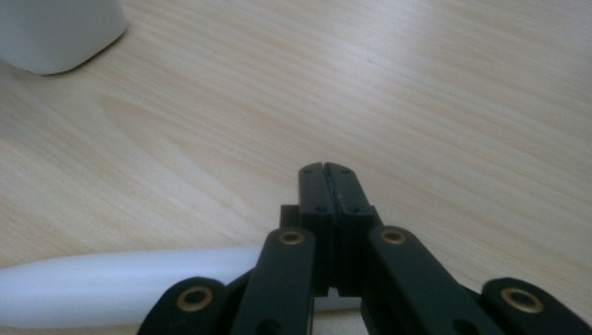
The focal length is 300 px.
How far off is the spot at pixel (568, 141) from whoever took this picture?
Close to 18.7 cm.
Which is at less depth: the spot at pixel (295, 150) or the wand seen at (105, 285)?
The wand seen at (105, 285) is closest.
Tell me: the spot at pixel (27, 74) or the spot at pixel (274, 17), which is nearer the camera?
Looks like the spot at pixel (27, 74).
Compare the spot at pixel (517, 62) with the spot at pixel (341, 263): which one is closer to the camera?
I'd say the spot at pixel (341, 263).
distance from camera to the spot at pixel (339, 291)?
I'd estimate 7.9 cm.
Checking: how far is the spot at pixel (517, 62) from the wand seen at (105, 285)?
28.1 cm or so.
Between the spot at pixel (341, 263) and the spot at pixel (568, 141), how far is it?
Roughly 19.6 cm in a straight line.
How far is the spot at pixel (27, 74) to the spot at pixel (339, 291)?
Best guess: 20.4 cm.
